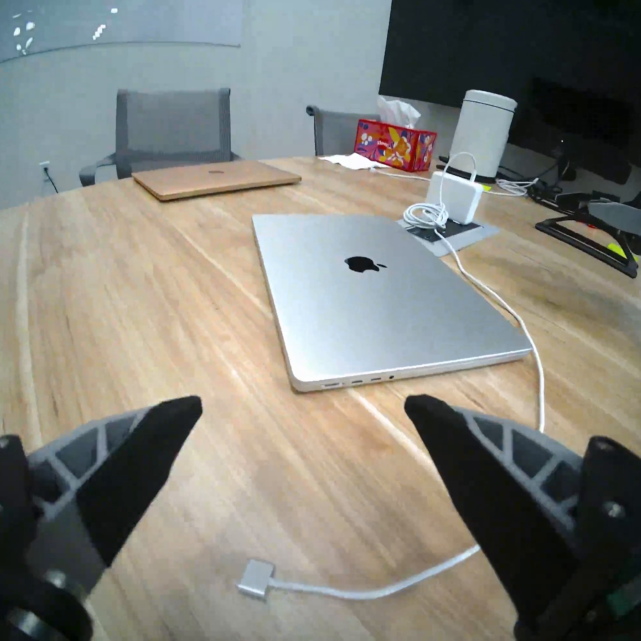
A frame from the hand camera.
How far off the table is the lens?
180mm.
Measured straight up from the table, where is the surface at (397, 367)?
16mm.
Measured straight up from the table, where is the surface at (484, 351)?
17mm.
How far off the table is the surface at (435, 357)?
16mm.
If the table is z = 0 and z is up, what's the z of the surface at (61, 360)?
0mm.
